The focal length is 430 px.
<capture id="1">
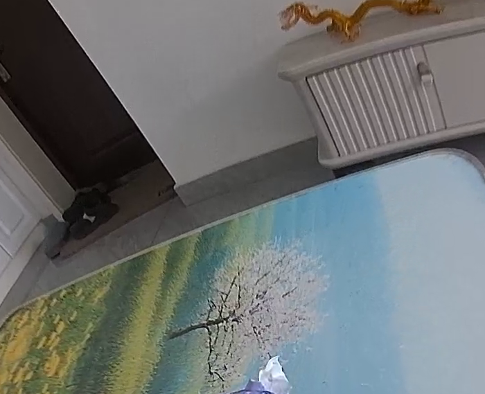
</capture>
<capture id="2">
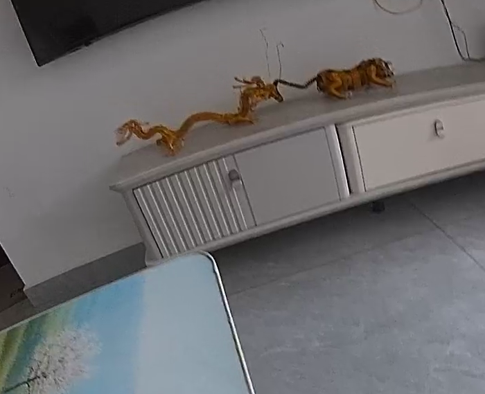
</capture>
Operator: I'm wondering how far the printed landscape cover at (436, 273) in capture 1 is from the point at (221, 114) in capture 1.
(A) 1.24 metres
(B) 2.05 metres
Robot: A
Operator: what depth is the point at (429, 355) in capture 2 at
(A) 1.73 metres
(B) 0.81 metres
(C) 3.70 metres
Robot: B
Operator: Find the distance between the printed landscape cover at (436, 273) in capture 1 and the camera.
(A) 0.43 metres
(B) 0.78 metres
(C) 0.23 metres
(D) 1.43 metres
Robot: C
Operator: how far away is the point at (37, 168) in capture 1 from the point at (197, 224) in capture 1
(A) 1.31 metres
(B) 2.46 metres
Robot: A
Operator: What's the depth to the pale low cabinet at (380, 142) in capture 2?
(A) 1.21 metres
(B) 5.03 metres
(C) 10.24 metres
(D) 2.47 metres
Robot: A
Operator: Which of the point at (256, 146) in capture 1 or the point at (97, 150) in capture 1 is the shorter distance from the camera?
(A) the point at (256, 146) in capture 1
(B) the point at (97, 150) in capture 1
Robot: A
